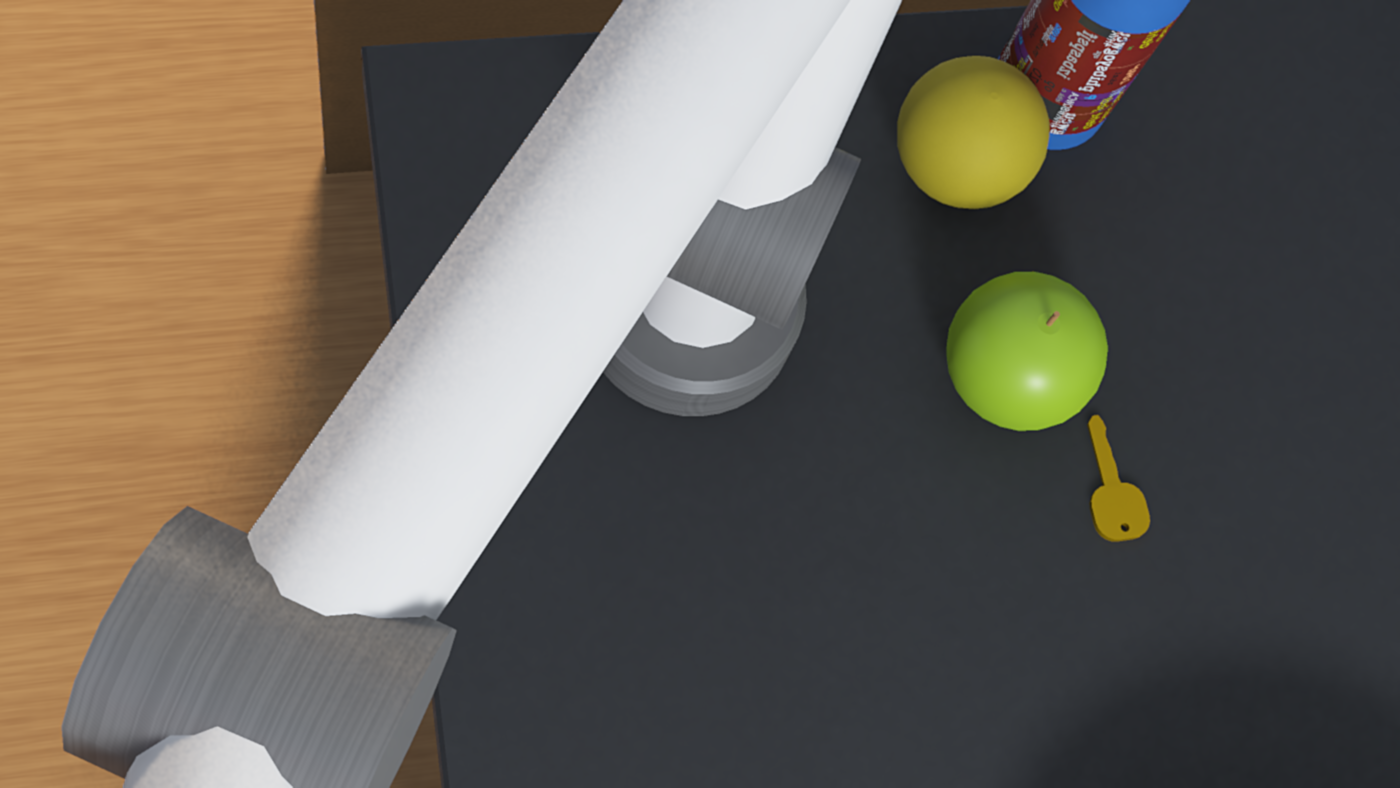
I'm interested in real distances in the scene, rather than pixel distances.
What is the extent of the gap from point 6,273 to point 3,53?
203 millimetres

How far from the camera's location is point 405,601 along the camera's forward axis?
50.4cm

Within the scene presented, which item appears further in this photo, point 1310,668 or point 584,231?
point 1310,668

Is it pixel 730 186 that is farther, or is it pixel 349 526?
pixel 730 186

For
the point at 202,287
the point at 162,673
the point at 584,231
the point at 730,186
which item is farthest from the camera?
the point at 202,287

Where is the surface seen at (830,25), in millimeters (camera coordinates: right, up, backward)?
(38, 106, -566)

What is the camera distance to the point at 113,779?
4.803 ft

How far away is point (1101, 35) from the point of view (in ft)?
2.670

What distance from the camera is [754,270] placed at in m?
0.714

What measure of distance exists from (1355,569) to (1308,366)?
95 mm

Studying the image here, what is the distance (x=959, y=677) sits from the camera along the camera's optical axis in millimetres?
811

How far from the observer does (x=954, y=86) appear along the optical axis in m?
0.836

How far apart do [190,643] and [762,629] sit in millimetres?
360

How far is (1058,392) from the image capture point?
0.806m

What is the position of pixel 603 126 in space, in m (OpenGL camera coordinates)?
(-0.026, 0.072, -0.528)

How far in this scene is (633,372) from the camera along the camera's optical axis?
804 millimetres

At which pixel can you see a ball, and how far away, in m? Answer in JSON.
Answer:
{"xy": [973, 132], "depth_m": 0.831}

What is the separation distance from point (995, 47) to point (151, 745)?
22.54 inches
